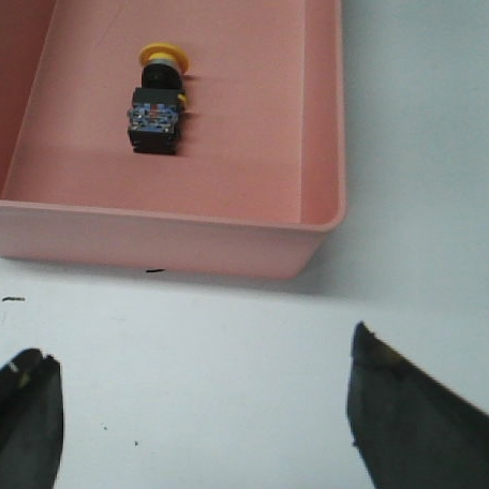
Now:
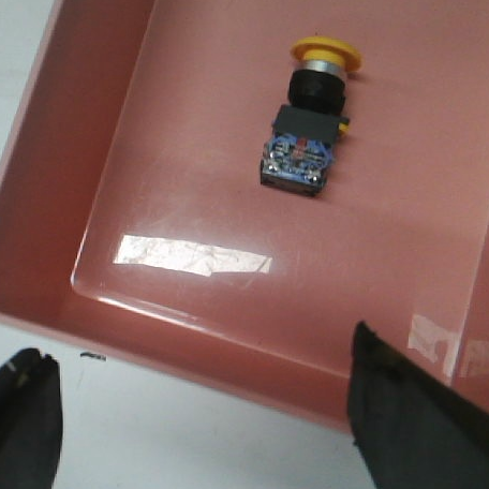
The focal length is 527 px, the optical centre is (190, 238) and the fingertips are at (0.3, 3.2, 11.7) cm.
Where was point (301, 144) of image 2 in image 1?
[153, 108]
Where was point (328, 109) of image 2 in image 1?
[170, 87]
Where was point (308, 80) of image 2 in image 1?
[151, 70]
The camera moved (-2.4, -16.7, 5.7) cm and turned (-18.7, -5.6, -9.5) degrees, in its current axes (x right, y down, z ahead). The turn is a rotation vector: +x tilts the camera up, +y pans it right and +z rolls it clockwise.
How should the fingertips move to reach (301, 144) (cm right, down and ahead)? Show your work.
Match in image 1: (153, 108)
Lens distortion: small
With the camera's turn undone = (153, 108) rotated by (18.7, 5.6, 9.5) degrees = (244, -98)
Disparity in y = -98 - 144 = -242 px
Pixels from centre = -98 - 238 = -336 px
Depth = (focal length · move down - pixels from centre · move ahead) / disparity = (527 · (-16.7) - (-336) · 5.7) / (-242) = (-8800.9 - (-1915.2)) / (-242) = -6885.7 / (-242) = 28.5 cm
Right of the camera = (x - centre x) · depth / focal length = (301 - 190) · 28.5 / 527 = 6.0 cm
Down from the camera = (y - centre y) · depth / focal length = (144 - 238) · 28.5 / 527 = -5.1 cm
Offset = (right, down, depth) - fingertips = (6.0, -5.1, 28.5) - (0.3, 3.2, 11.7) = (5.7, -8.3, 16.8) cm
Would the fingertips close on that exact spot? no
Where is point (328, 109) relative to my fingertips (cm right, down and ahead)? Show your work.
Match in image 1: (170, 87)
Lens distortion: small
With the camera's turn undone = (170, 87) rotated by (18.7, 5.6, 9.5) degrees = (268, -124)
Disparity in y = -124 - 109 = -233 px
Pixels from centre = -124 - 238 = -362 px
Depth = (focal length · move down - pixels from centre · move ahead) / disparity = (527 · (-16.7) - (-362) · 5.7) / (-233) = (-8800.9 - (-2063.4)) / (-233) = -6737.5 / (-233) = 28.9 cm
Right of the camera = (x - centre x) · depth / focal length = (328 - 190) · 28.9 / 527 = 7.6 cm
Down from the camera = (y - centre y) · depth / focal length = (109 - 238) · 28.9 / 527 = -7.1 cm
Offset = (right, down, depth) - fingertips = (7.6, -7.1, 28.9) - (0.3, 3.2, 11.7) = (7.3, -10.3, 17.2) cm
Would the fingertips close on that exact spot? no
